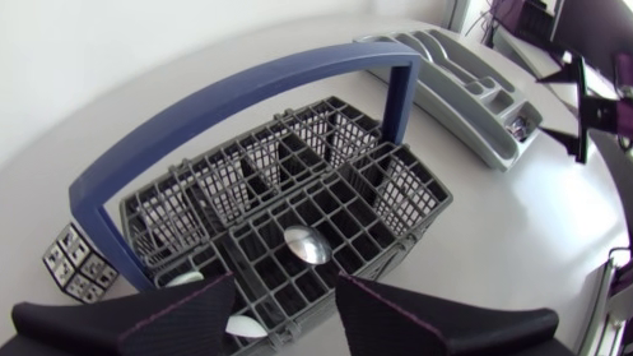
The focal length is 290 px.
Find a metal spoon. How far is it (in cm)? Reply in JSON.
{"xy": [305, 240], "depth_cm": 16.8}
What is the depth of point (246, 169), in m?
0.222
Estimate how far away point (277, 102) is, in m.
0.448
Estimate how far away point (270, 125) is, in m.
0.237
